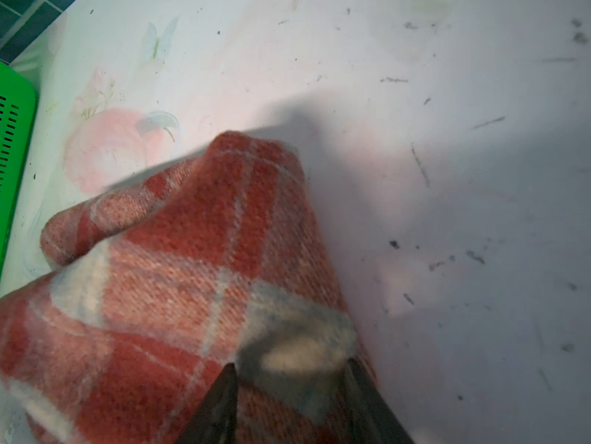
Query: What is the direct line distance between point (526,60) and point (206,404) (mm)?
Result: It comes to 149 mm.
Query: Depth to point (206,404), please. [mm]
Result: Somewhere near 70 mm.
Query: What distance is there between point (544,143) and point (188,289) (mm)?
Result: Around 130 mm.
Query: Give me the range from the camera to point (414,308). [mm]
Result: 96 mm, roughly.
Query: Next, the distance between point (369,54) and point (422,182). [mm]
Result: About 61 mm.
